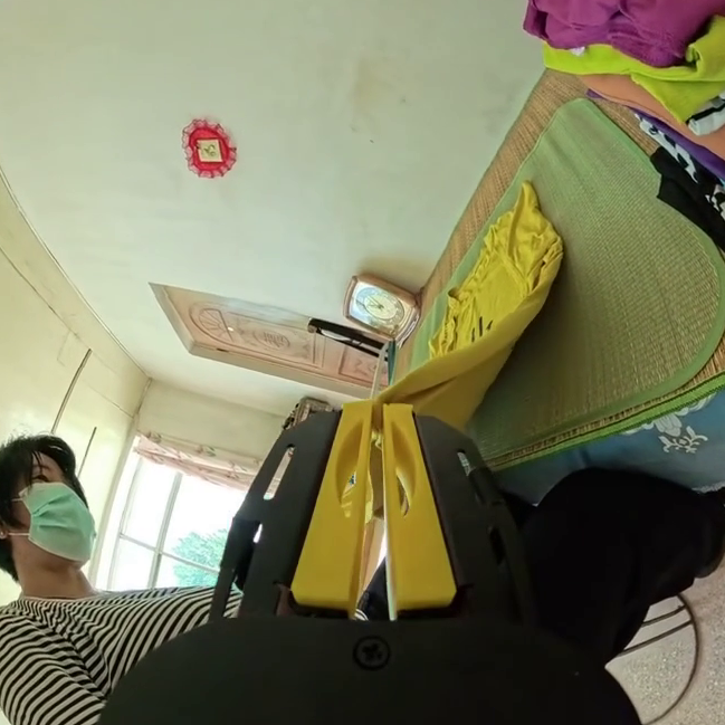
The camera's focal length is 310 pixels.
### Give an estimate of the distance between the point at (328, 389) and the point at (278, 410). (Unit: meters)
about 0.97 m

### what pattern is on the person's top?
black and white stripes

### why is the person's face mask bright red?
It isn't red, the mask is light green.

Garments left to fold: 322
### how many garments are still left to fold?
322 garments

### In three-dimensional space, how far apart are the point at (588, 207) and the green mat near (616, 280) in meters?
about 0.17 m

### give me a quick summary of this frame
A gripper with yellow fingers holds a yellow garment over a mat-covered bed, with a pile of clothes nearby and a masked person off to the side.

